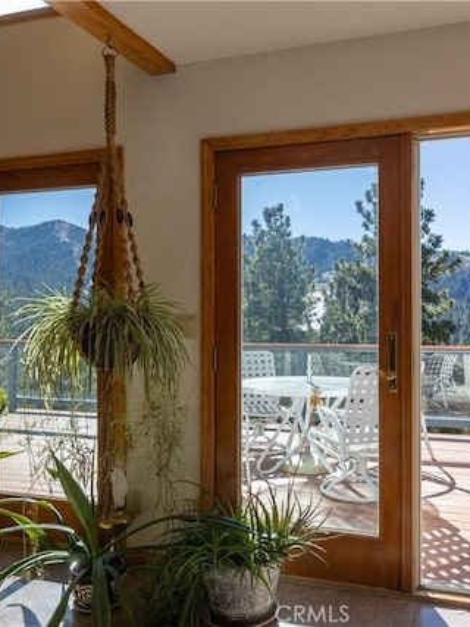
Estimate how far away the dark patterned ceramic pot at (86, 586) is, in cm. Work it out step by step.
Edges: (115, 556), (115, 608)
Actual span: about 22.9 cm
Span in the image = 608 - 556 = 52 px
Focal length: about 570 px
Depth = focal length * actual span / span in the image = 570 * 22.9 / 52 = 251.0 cm
